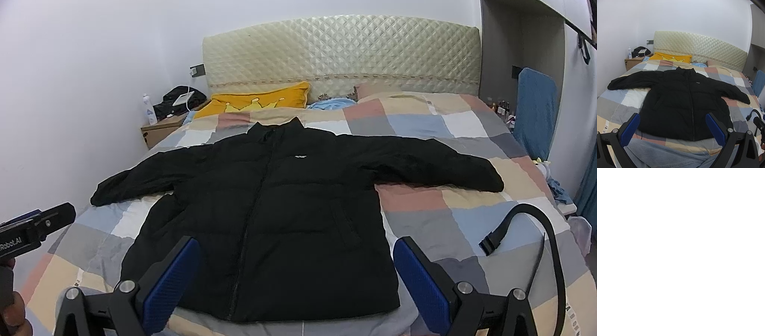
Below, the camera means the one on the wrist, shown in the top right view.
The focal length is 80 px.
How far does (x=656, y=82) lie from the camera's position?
24.36 inches

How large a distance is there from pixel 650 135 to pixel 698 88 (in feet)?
1.537

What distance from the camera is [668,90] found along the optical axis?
1.845ft

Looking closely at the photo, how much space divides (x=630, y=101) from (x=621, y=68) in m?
1.034

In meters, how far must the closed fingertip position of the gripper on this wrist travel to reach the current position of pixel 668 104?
0.321

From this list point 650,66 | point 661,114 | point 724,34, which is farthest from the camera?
point 724,34

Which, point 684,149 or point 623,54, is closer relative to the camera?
point 684,149

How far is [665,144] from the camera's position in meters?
0.283

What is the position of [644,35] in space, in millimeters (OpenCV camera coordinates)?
(-697, -998, 1259)

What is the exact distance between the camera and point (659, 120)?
1.101 ft

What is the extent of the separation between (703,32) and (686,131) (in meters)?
1.390

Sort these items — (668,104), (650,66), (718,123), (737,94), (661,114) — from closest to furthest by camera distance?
(718,123)
(661,114)
(668,104)
(737,94)
(650,66)

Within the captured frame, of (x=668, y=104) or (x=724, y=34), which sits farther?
(x=724, y=34)

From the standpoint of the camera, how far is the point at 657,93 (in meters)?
0.506

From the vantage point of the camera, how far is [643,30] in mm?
1199

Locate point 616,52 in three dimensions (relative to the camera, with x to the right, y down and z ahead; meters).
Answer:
(-1.010, -0.541, 0.887)

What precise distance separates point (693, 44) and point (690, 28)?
0.299 meters

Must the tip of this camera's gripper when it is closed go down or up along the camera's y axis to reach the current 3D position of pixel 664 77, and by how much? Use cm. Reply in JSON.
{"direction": "up", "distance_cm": 10.2}

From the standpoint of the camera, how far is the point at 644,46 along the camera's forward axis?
1.406 meters

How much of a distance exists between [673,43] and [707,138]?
4.384ft

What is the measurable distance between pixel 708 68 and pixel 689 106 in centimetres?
80.5

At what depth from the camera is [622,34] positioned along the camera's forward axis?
875mm

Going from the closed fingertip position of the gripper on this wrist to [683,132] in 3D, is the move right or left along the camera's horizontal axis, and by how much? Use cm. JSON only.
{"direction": "right", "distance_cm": 2.9}

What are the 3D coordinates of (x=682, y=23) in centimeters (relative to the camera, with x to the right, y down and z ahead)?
(4.6, -103.1, 107.7)

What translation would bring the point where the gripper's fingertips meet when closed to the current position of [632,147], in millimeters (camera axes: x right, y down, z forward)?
(-162, 190, 57)

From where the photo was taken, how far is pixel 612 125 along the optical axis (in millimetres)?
274
